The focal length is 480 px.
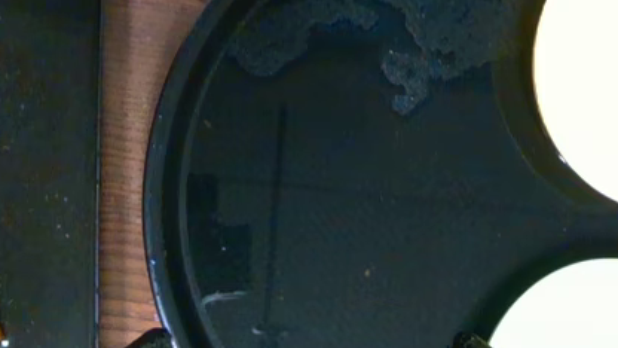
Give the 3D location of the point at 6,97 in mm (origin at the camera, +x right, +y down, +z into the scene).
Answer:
(-145, -37, 231)

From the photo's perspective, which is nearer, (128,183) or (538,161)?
(128,183)

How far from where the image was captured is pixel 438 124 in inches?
11.24

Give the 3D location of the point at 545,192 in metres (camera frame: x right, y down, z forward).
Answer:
(0.149, 0.012, 0.302)

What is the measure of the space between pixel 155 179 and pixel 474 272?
191 millimetres

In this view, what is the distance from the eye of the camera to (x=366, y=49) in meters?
0.276

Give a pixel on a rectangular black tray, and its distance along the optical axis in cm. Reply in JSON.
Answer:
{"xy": [12, 95], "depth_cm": 23.2}

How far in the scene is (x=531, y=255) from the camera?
0.298 m

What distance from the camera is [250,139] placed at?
25.8cm

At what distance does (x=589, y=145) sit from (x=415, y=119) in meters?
0.109

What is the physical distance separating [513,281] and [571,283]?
0.036 metres

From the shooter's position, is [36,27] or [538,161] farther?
[538,161]

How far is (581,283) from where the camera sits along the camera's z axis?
29.7cm

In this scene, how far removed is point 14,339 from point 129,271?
2.39 inches

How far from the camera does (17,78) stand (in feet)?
0.762

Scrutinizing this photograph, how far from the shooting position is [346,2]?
0.896 feet

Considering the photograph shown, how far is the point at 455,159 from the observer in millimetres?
287
